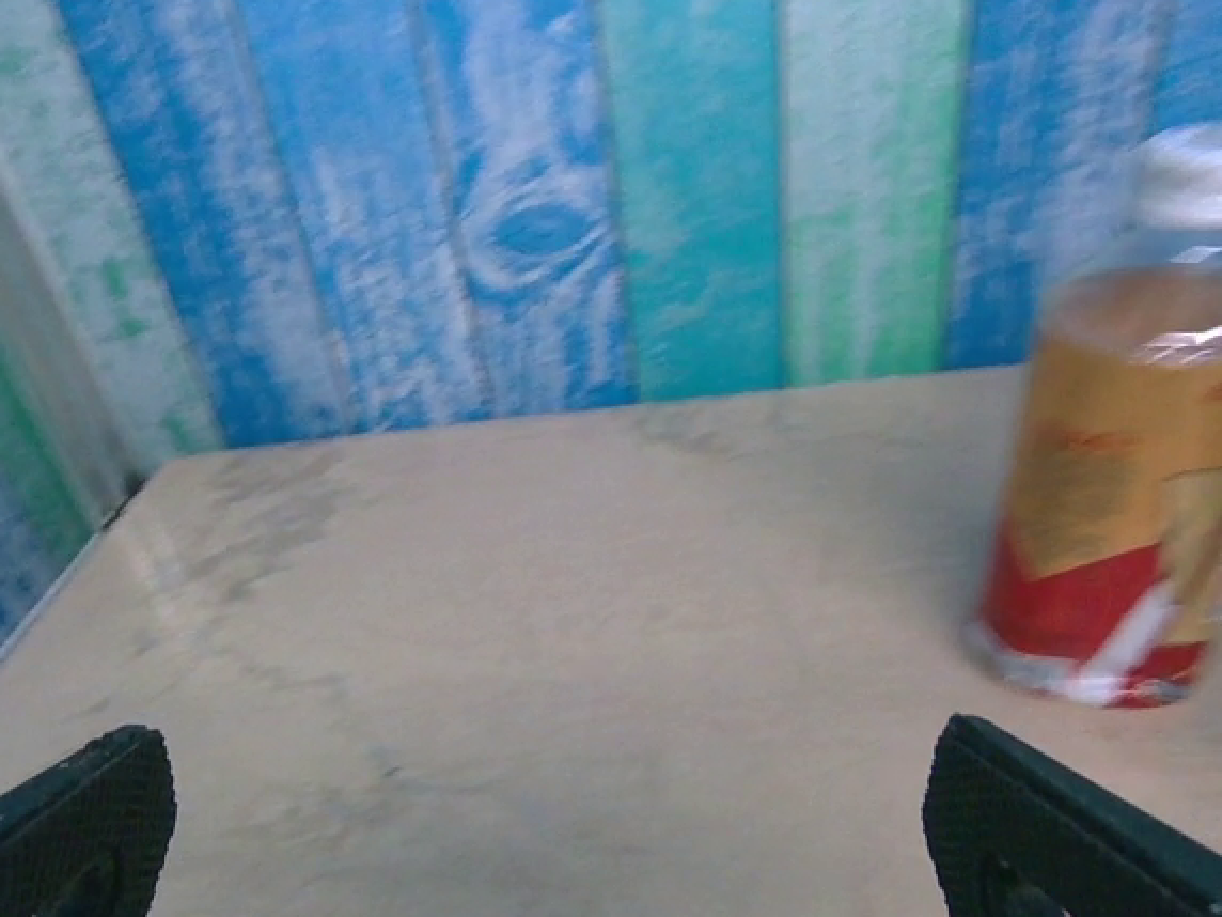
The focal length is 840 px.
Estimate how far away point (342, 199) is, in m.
0.49
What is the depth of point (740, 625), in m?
0.35
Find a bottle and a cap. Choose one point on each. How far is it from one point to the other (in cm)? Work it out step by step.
Bottle: pixel (1101, 593), depth ≈ 26.0 cm
Cap: pixel (1182, 161), depth ≈ 20.8 cm
Gap across the image ≈ 11.7 cm
Depth gap = 26.0 − 20.8 = 5.2 cm
Straight-line distance = √(gap across the image² + depth gap²) = √(11.7² + 5.2²) = 12.8 cm
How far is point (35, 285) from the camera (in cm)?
51.2
